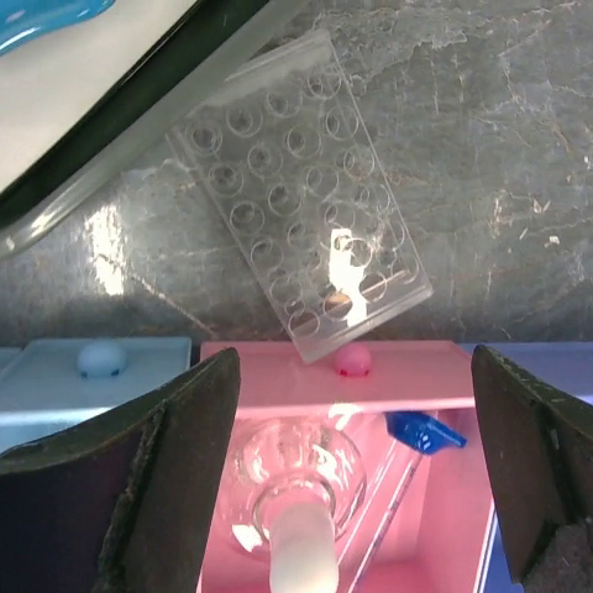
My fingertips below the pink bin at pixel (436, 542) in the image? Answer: no
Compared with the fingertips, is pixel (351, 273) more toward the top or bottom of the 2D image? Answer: top
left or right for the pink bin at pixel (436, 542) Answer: right
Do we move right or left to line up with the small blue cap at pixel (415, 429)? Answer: right
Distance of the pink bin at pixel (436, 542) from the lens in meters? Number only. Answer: 0.309
